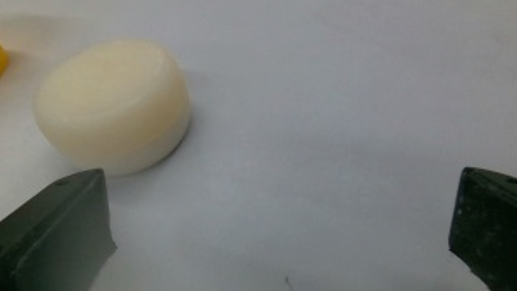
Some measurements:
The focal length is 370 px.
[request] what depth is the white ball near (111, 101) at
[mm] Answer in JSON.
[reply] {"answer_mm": 145}
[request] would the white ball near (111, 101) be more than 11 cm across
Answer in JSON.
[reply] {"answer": false}
